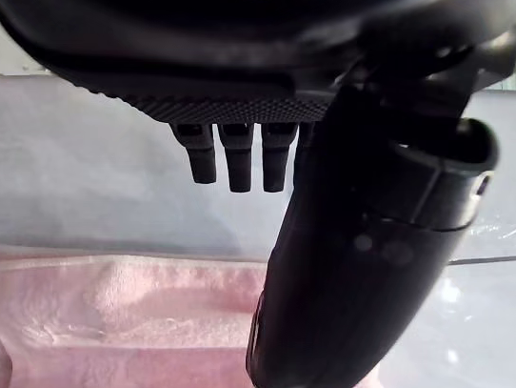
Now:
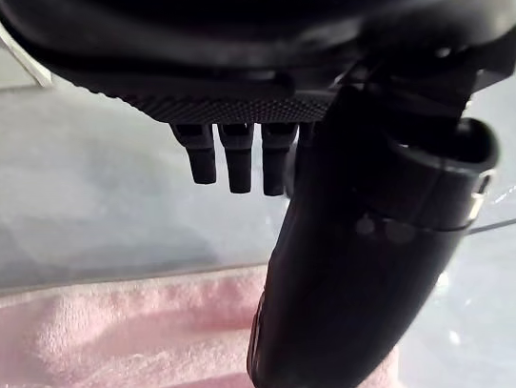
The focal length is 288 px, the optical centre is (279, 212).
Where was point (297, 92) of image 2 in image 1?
on the gripper
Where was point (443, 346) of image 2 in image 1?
[425, 359]
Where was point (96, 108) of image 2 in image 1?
hidden
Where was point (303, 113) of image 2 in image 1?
on the gripper
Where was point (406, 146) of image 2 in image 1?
on the gripper
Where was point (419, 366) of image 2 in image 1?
[399, 373]
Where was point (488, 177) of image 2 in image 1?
on the gripper
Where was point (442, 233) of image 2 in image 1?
on the gripper
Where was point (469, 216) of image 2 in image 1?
on the gripper
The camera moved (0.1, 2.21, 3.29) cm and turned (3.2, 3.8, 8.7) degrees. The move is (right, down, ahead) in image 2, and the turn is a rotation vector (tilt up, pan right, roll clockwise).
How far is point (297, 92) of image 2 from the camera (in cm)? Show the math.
Same point in image 1: it moves with the camera, so can't triangulate
Depth ≈ 5.2 cm
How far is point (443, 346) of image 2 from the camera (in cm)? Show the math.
Same point in image 1: (425, 359)
Lens distortion: small
Without the rotation = (425, 359) rotated by (-3.2, -3.8, -8.7) degrees = (427, 352)
Disparity in x = 427 - 443 = -16 px
Pixels from centre = 427 - 279 = 148 px
Depth = (focal length · move right - pixels from centre · move ahead) / disparity = (288 · 0.1 - 148 · 3.29) / (-16) = (28.8 - 486.92) / (-16) = -458.12 / (-16) = 28.6 cm
